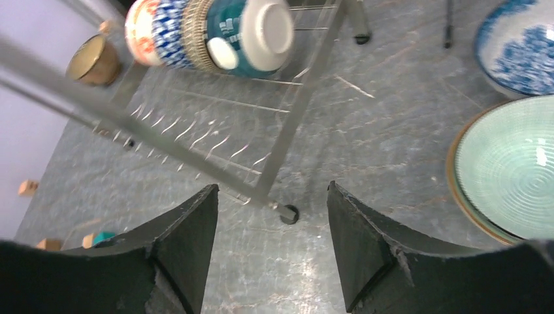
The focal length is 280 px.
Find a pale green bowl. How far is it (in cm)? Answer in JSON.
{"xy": [504, 154], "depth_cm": 20.8}
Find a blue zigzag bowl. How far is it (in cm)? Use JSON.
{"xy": [514, 38], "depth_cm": 27.7}
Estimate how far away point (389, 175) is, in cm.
30.5
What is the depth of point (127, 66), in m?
0.68
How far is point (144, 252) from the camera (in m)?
0.07
